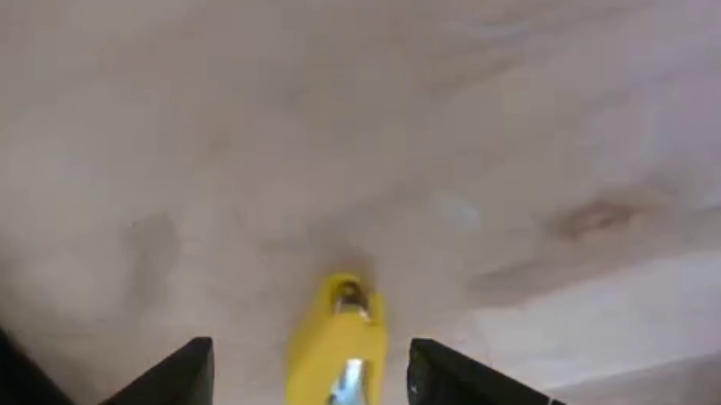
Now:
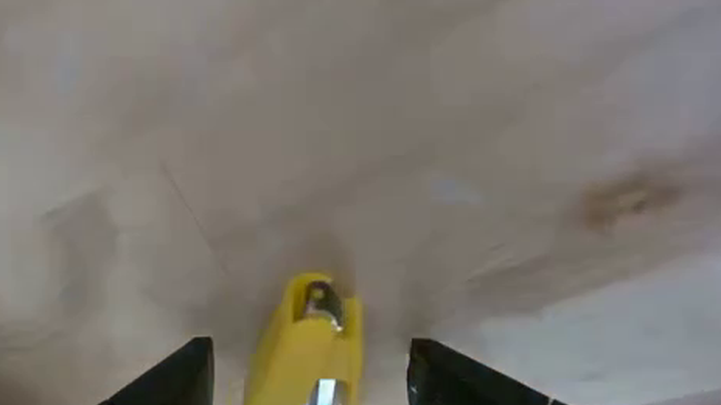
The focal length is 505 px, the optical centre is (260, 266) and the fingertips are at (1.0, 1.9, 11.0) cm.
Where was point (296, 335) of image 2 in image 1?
[329, 325]
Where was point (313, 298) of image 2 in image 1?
[343, 294]
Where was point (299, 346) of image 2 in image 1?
[331, 333]
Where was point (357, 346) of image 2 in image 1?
[382, 332]
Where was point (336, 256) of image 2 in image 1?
[361, 260]
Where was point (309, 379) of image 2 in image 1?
[340, 359]
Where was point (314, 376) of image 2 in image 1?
[344, 356]
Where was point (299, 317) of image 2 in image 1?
[332, 309]
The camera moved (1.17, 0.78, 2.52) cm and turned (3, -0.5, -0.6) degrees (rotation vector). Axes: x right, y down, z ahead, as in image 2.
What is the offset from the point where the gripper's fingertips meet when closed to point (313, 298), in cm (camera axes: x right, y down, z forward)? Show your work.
Same point in image 1: (343, 294)
Lens distortion: small
Without the rotation = (343, 294) rotated by (-3, 0.5, 0.6) degrees = (347, 322)
Parallax in x = 347 - 313 = 34 px
Pixels from centre = 347 - 260 = 87 px
Depth = (focal length × move right - pixels from centre × move ahead) / parallax = (505 × 1.17 - 87 × 2.52) / 34 = (590.85 - 219.24) / 34 = 371.61 / 34 = 10.9 cm
Right of the camera = (x - centre x) × depth / focal length = (313 - 260) × 10.9 / 505 = 1.1 cm
Down from the camera = (y - centre y) × depth / focal length = (298 - 266) × 10.9 / 505 = 0.7 cm
From the fingertips = (right, down, depth) - fingertips = (1.1, 0.7, 10.9) - (1.0, 1.9, 11.0) = (0.1, -1.2, -0.1) cm
If I closed now, would that point be between the fingertips? maybe
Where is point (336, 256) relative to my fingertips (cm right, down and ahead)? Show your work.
Same point in image 1: (361, 260)
Lens distortion: small
Without the rotation = (361, 260) rotated by (-3, 0.5, 0.6) degrees = (366, 288)
Parallax in y = 288 - 256 = 32 px
Pixels from centre = 288 - 266 = 22 px
Depth = (focal length × move down - pixels from centre × move ahead) / parallax = (505 × 0.78 - 22 × 2.52) / 32 = (393.9 - 55.44) / 32 = 338.46 / 32 = 10.6 cm
Right of the camera = (x - centre x) × depth / focal length = (336 - 260) × 10.6 / 505 = 1.6 cm
Down from the camera = (y - centre y) × depth / focal length = (256 - 266) × 10.6 / 505 = -0.2 cm
From the fingertips = (right, down, depth) - fingertips = (1.6, -0.2, 10.6) - (1.0, 1.9, 11.0) = (0.6, -2.1, -0.4) cm
If I closed now, would that point be between the fingertips? no
